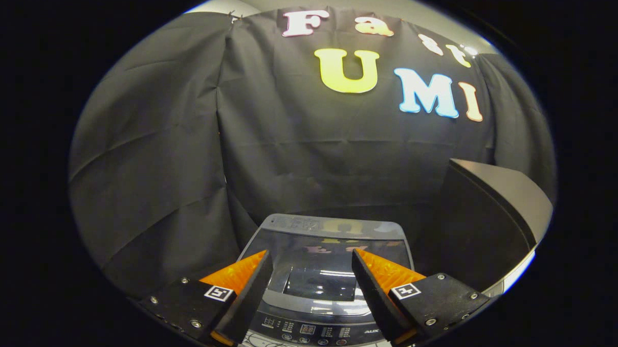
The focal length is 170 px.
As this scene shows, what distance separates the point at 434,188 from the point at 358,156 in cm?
50.6

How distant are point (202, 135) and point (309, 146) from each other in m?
0.488

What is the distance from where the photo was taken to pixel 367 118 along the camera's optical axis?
73.1cm

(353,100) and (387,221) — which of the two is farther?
(387,221)

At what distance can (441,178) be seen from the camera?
2.410ft

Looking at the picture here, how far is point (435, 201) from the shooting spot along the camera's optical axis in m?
0.782

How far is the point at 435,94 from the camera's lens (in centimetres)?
59.8

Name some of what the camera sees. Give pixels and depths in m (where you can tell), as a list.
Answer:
- top-loading washing machine [320, 233]: 0.376 m
- control panel [310, 330]

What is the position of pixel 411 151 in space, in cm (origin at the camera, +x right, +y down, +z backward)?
(52.1, -13.8, -73.7)

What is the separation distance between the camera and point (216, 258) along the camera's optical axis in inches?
25.45

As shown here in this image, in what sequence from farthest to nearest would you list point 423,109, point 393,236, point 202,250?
point 423,109, point 202,250, point 393,236

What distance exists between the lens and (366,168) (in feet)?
2.636

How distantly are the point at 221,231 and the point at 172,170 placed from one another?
398 millimetres

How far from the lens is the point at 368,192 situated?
0.840m

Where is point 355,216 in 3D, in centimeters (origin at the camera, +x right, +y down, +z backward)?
(26.1, 27.9, -88.9)

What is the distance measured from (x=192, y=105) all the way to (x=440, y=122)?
1173 mm

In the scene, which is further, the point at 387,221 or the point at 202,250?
the point at 387,221

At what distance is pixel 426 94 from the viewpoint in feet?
2.022
